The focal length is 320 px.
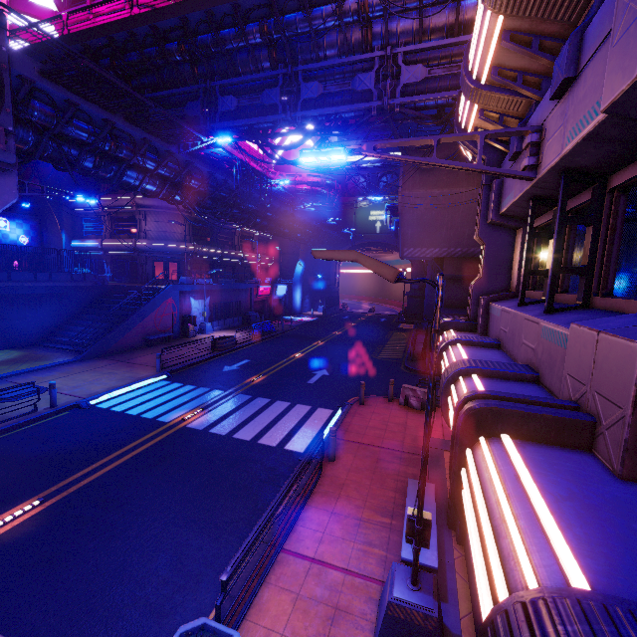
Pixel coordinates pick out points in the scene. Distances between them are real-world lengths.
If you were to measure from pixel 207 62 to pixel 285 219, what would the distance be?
15847mm

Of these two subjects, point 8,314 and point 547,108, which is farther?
point 8,314

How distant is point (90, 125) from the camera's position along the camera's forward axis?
14.0 metres

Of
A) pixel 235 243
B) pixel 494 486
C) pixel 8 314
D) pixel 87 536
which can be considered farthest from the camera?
pixel 235 243

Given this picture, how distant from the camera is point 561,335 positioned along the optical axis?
2.91m

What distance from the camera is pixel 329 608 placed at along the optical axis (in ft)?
18.3

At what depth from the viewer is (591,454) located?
1.98m

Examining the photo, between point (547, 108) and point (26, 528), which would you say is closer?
point (547, 108)

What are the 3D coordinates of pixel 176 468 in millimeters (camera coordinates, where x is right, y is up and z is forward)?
(-4317, -4560, 9695)

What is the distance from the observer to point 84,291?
2602cm

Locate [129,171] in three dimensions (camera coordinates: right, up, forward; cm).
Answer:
(-1009, 785, 1703)

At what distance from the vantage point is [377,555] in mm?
6668

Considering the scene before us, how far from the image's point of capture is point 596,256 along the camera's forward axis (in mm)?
3486

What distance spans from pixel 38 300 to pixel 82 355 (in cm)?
726

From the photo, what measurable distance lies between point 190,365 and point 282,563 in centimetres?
1577

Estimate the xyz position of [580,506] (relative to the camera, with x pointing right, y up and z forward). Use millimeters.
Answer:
(1238, -886, 1504)

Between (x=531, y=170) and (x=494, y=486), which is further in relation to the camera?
(x=531, y=170)

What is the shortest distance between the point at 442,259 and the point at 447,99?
31.8 feet

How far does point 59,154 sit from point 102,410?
11292mm

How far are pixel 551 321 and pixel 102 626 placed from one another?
8144 mm

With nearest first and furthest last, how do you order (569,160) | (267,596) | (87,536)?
(569,160) < (267,596) < (87,536)

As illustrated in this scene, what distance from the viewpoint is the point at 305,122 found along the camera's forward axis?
16.8 meters

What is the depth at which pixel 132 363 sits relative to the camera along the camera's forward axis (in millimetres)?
19688
